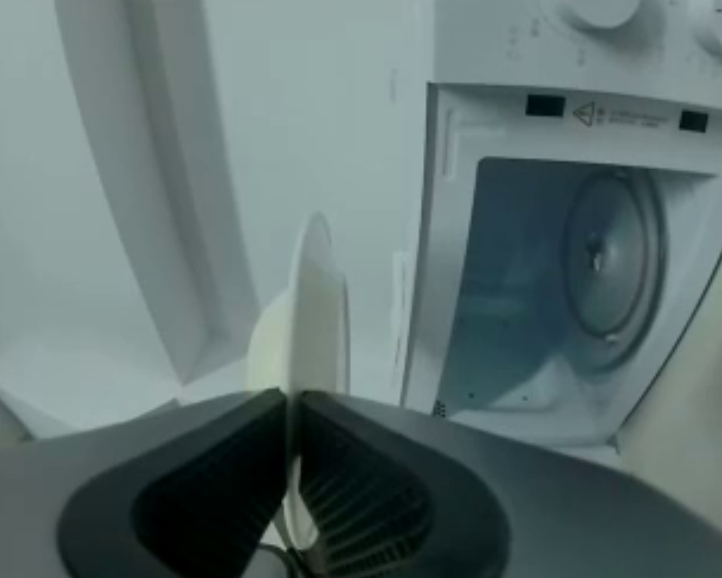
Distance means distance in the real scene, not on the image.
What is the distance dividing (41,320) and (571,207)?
3.882ft

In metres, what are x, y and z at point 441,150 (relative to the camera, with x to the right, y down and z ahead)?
(0.049, -0.080, 0.200)

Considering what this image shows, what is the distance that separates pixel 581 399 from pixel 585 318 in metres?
0.091

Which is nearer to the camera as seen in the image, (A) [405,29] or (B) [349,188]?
(A) [405,29]

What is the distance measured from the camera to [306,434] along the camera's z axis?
0.107 m

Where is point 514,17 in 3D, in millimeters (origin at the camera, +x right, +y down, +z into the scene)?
(72, -114, 125)

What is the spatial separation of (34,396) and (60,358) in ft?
0.428

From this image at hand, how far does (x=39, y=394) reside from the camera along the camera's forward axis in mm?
703

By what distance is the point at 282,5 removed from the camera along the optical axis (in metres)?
0.406

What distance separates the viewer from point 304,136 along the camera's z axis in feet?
1.756

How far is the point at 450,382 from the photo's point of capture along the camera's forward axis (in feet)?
1.423

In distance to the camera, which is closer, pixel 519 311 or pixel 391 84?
pixel 391 84

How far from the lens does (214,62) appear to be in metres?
0.465

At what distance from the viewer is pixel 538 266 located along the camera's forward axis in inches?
20.91

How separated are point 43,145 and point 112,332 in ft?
1.446

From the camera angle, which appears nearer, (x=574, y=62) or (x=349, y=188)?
(x=574, y=62)

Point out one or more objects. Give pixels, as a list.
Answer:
- plate (313, 299)

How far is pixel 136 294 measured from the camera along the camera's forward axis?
60.1cm
